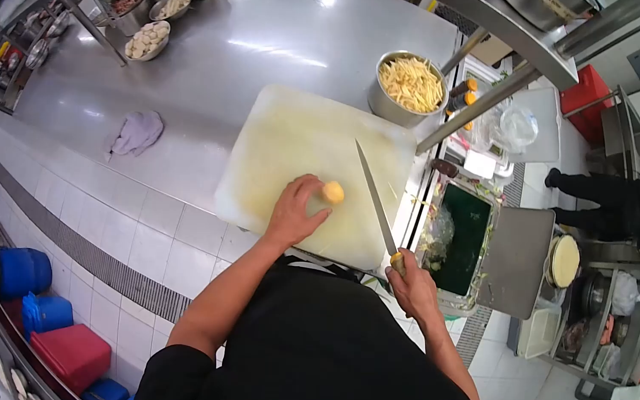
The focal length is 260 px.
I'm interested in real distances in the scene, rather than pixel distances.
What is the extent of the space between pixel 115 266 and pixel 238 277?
1.570 metres

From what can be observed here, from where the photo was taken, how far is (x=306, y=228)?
497 mm

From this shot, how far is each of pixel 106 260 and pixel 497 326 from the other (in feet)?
9.180

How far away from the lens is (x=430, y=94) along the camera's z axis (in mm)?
534

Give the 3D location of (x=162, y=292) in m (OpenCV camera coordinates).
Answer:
(-1.079, 0.590, 1.466)

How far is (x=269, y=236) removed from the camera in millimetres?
487

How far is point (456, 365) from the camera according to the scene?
349mm

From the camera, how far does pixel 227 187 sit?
0.558 m

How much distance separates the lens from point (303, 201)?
48.6 centimetres

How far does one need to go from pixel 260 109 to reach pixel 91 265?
1.768m

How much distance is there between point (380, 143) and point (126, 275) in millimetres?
1733

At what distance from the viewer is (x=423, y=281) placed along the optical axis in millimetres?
425

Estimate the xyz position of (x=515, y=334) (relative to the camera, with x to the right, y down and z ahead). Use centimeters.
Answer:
(139.8, 93.0, 131.0)

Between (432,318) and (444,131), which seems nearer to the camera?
(432,318)

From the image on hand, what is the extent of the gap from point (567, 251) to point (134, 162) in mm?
2282

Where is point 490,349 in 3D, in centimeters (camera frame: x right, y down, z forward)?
(127.9, 109.4, 143.1)

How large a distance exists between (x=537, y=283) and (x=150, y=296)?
1.996m

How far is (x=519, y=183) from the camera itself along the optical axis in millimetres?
1632

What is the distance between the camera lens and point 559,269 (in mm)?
1156
